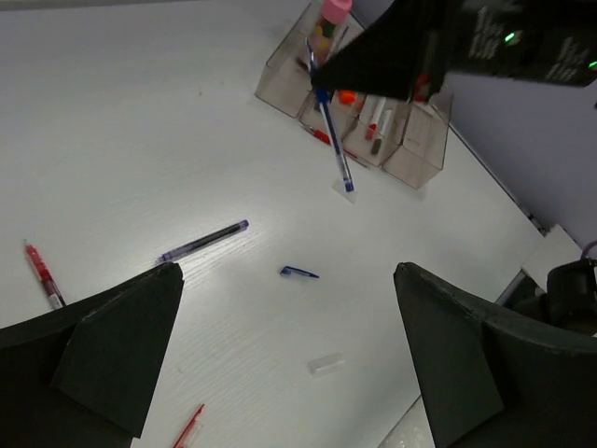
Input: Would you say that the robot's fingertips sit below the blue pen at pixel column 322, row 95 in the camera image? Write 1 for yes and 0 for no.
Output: 1
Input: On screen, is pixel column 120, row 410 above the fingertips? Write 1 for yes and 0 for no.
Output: 0
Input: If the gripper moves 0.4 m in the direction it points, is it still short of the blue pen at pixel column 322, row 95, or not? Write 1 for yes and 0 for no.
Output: 0
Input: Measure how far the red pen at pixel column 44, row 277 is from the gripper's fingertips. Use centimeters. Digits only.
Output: 30.4
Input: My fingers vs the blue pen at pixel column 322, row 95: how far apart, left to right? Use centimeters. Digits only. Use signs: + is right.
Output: +2.4
